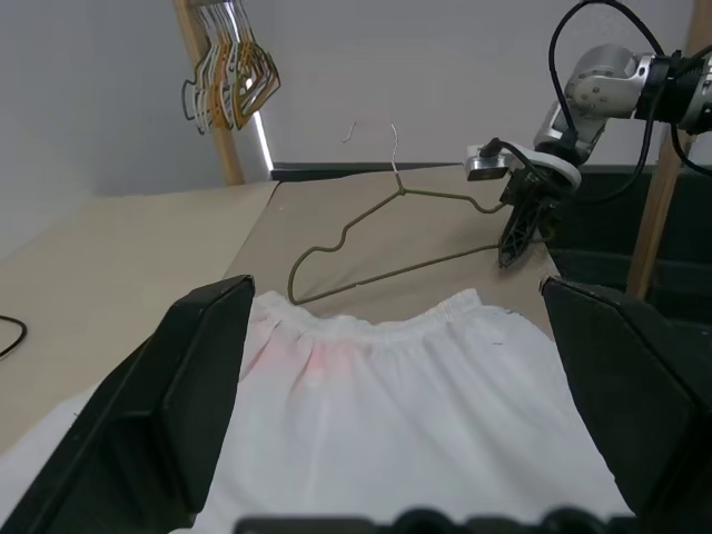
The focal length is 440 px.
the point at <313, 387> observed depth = 35.4 cm
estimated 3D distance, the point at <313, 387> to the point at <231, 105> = 48.8 cm
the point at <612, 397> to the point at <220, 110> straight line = 68.8 cm
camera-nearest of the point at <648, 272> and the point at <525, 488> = the point at <525, 488>
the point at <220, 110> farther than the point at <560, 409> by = 36.5 cm
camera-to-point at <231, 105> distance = 66.5 cm
